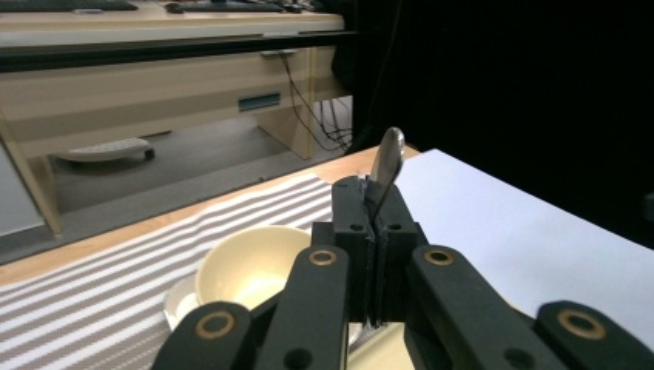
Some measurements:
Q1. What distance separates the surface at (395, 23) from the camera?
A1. Roughly 51.4 in.

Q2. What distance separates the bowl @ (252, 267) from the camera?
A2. Roughly 12.9 in.

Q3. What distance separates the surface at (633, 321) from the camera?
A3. Roughly 13.5 in.

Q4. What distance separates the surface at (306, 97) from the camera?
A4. Roughly 67.1 in.

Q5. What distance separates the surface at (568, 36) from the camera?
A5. Roughly 35.0 in.

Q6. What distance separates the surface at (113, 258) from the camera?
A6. Roughly 14.9 in.

